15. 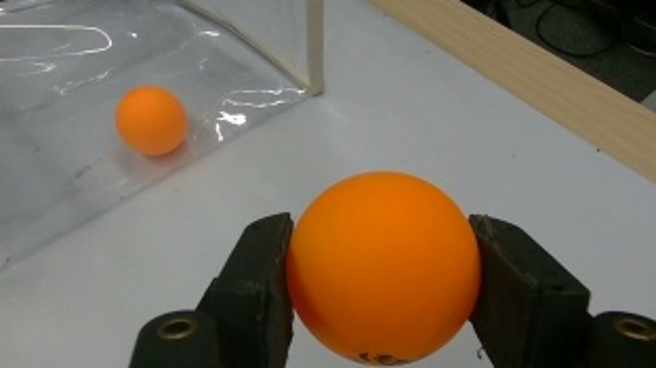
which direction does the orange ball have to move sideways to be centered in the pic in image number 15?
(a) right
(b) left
a
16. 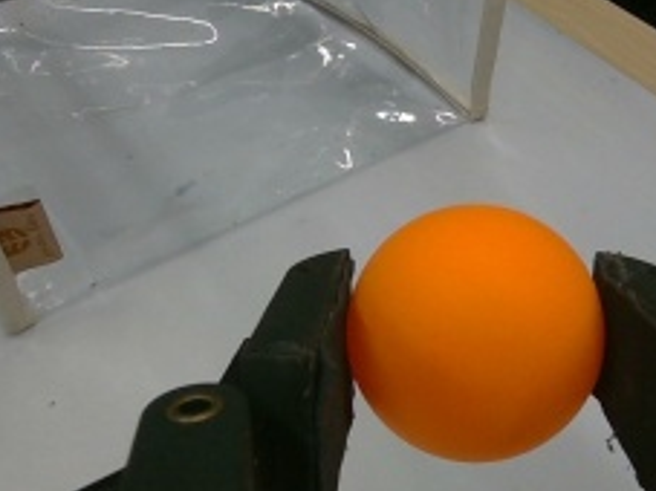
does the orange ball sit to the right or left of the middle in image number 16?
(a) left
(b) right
b
